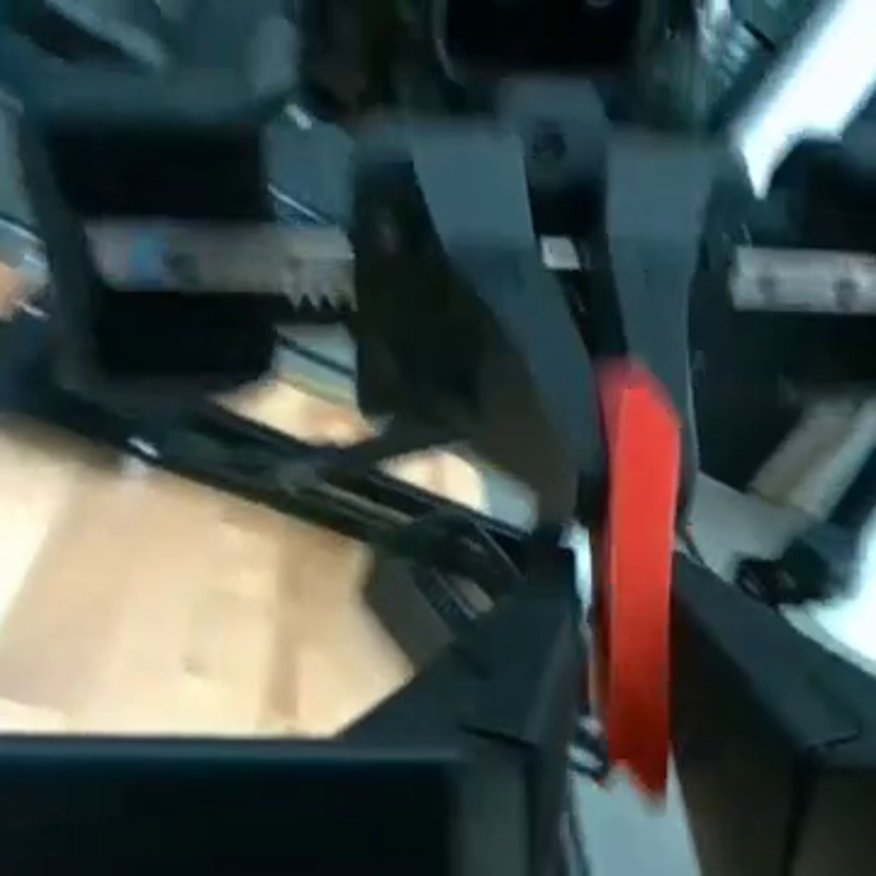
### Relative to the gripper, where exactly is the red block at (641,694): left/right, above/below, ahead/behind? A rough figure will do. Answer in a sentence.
The hand-frame displacement from the fingertips to the red block is 0 cm to the right, 0 cm down and 2 cm back.

